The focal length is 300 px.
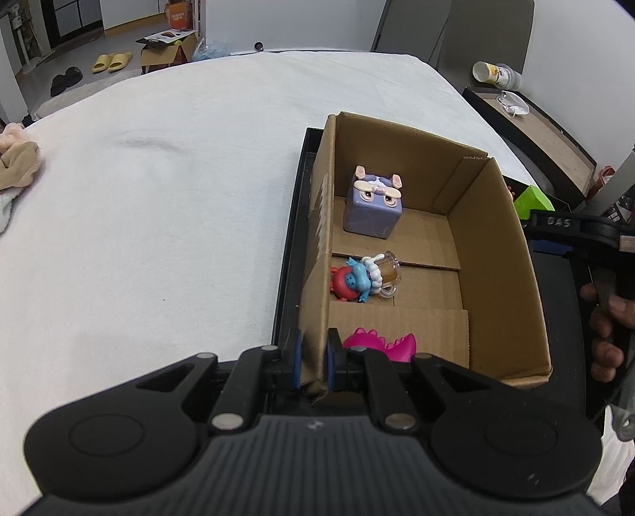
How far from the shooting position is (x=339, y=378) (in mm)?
92

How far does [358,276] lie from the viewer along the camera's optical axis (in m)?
0.219

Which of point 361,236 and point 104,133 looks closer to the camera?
point 361,236

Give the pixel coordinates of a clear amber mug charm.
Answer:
(387, 272)

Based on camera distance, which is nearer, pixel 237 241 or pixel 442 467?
pixel 442 467

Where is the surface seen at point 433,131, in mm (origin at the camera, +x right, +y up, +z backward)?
(175, 198, -379)

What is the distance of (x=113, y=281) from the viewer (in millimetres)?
216

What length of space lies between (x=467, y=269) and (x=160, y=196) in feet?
1.003

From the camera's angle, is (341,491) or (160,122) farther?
(160,122)

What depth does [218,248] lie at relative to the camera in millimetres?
245

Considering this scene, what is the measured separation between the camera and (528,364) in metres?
0.147

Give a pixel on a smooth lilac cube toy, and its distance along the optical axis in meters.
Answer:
(373,206), 0.229 meters

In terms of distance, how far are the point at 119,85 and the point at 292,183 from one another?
387 mm

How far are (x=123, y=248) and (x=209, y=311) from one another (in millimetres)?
111

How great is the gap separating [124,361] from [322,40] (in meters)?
1.594

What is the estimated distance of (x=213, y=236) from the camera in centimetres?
25.0

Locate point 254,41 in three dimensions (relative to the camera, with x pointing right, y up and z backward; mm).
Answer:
(-284, 1064, -1082)

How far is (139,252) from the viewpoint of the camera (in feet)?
0.763

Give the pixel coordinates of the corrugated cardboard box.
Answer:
[512, 254]

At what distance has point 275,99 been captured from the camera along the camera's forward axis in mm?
358

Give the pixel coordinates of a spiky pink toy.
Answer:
(381, 345)
